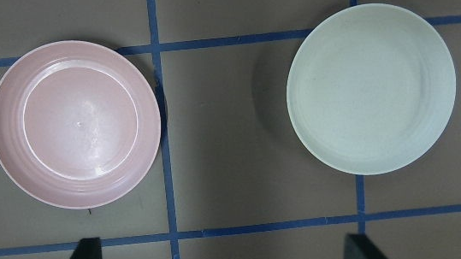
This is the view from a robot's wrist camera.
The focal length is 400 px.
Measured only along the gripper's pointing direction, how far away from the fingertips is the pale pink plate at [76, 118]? about 33.2 cm
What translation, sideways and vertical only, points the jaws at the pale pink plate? left: 15.3 cm / up: 0.2 cm
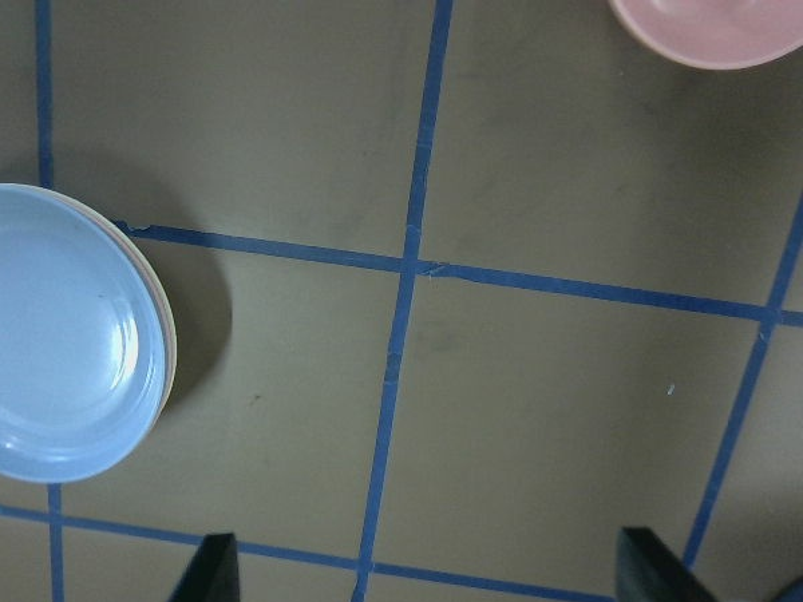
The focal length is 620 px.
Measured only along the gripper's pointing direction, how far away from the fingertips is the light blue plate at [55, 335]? about 28.2 cm
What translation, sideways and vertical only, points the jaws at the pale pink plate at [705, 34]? right: 17.0 cm / up: 20.1 cm
